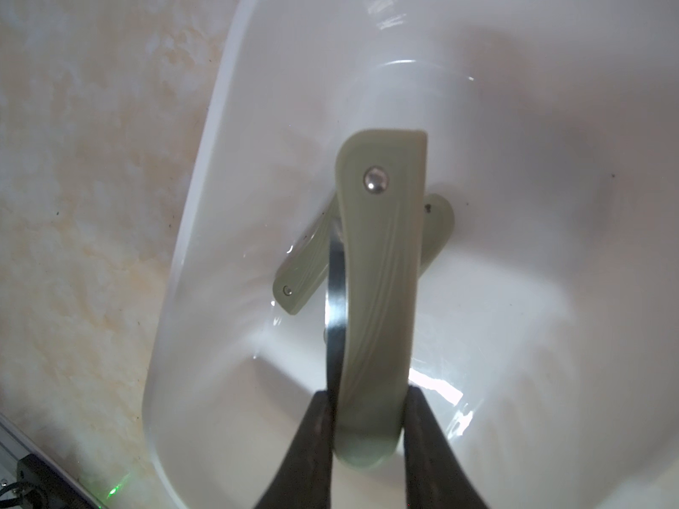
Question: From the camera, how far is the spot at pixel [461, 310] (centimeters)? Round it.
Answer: It's about 14 cm away.

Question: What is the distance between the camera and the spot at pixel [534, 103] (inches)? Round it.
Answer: Estimated at 5 in.

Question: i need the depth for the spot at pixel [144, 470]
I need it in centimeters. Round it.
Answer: I'd estimate 28 cm.

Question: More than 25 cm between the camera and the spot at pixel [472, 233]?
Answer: no

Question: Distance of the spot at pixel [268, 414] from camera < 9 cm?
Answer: no

